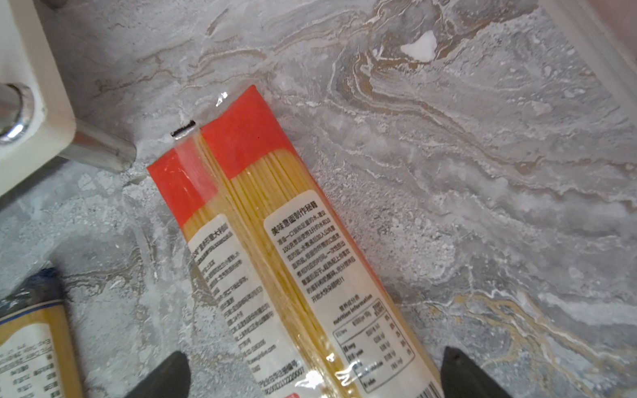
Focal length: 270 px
- Give me the range from the camera to the spot at x=491, y=177. Reply in plain English.
- It's roughly 6.2 inches from the lens.
- Does the spot at x=130, y=7 sit beyond the 4 inches mark from the camera? (Y/N)
- Y
- Depth reading at the spot at x=430, y=331? Reply in plain English.
- The depth is 6.0 inches.
- Distance of the spot at x=130, y=7 relative to the spot at x=79, y=283? Reply in plain English.
- ~8.0 inches
- Is the spot at x=420, y=324 nearer to the camera than the spot at x=79, y=283, or the other way round? Reply in plain English.
- The spot at x=420, y=324 is nearer the lens.
